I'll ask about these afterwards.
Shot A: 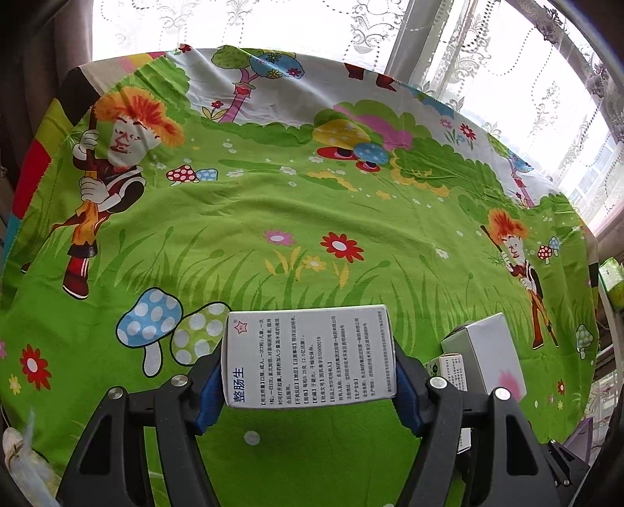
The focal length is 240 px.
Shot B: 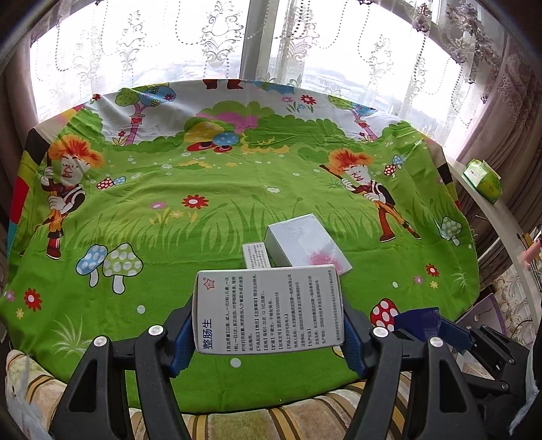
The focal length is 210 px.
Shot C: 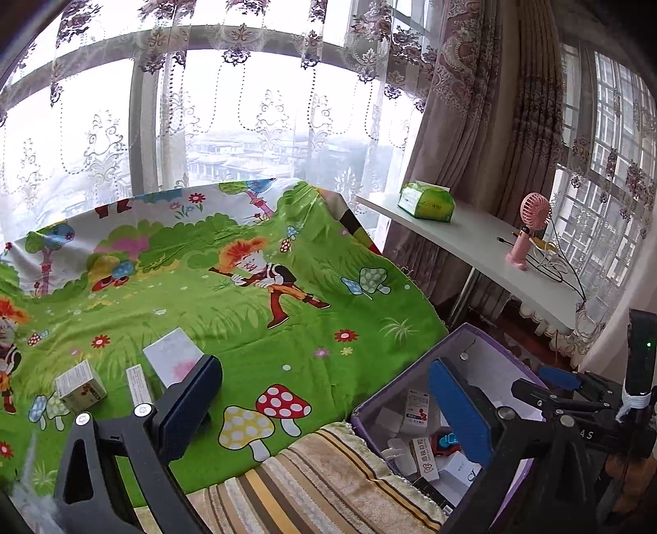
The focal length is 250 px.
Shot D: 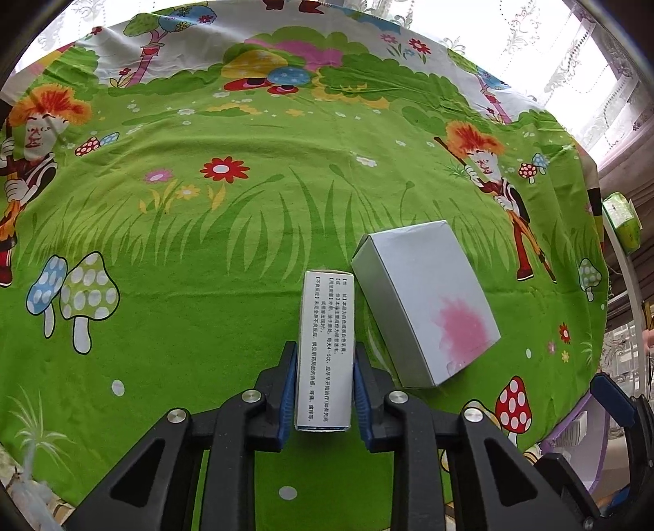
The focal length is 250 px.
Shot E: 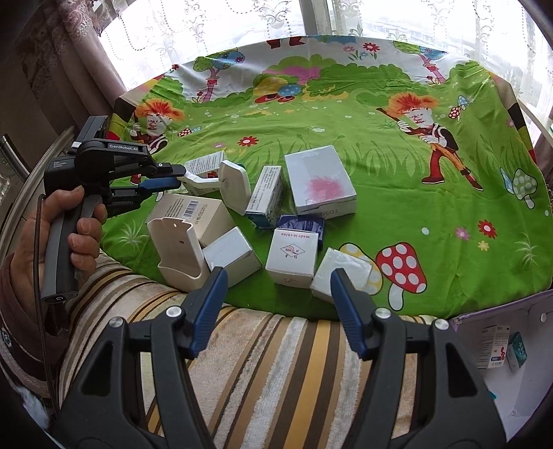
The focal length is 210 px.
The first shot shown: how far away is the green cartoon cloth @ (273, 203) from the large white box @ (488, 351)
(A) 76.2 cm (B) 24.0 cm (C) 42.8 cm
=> B
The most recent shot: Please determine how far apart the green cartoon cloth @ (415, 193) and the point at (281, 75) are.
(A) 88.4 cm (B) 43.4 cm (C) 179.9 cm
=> B
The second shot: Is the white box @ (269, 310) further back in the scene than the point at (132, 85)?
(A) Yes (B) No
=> B
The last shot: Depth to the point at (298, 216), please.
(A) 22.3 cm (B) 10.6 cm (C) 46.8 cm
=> A
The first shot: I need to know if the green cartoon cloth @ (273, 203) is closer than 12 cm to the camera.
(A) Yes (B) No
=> B
